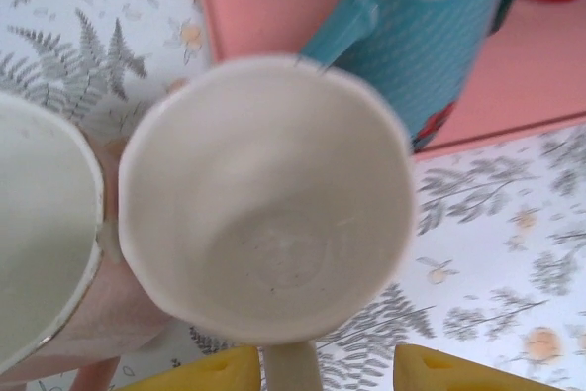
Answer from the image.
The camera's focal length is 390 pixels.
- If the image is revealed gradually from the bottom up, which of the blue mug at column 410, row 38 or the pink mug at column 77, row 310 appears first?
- The pink mug
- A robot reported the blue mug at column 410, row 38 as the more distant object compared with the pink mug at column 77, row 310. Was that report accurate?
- Yes
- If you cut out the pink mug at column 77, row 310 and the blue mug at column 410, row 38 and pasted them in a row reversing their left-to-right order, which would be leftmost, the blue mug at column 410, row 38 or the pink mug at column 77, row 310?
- The blue mug
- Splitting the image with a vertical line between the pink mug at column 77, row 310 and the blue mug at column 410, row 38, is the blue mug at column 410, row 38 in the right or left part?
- Right
